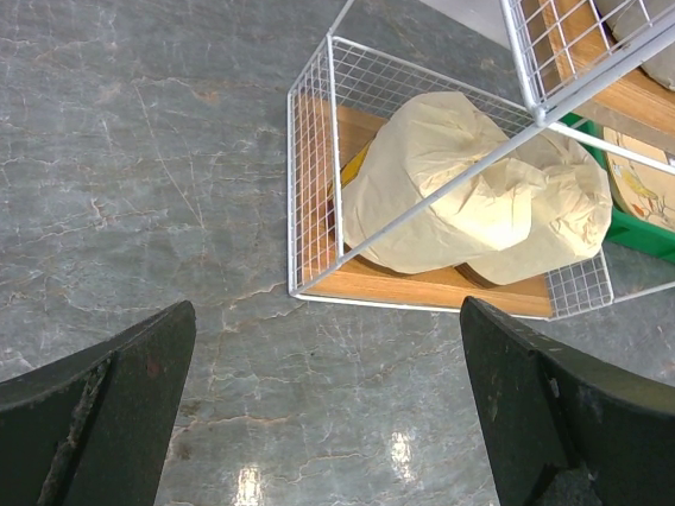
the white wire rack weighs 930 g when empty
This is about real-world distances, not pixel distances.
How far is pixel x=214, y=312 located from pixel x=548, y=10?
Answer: 26.8 cm.
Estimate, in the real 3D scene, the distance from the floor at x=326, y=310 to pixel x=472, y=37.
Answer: 46.6 cm.
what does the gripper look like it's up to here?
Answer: it seems to be moving near a wire rack that holds paper-wrapped items, maybe to pick one up or put something down.
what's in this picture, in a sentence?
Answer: a gripper's two dark fingers point toward a white wire rack with wooden shelves and cream paper bundles, all on a grey marbled surface.
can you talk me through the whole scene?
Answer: two dark gripper fingers reach in from the bottom over a grey marbled surface with pale veins. a white wire rack with wooden shelves stands at the upper right, with crumpled cream paper bundles on its lower shelf. behind it there's something green, partly hidden by the rack.
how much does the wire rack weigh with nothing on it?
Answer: it weighs 930 g when empty.
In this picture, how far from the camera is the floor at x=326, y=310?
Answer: 37.8 cm.
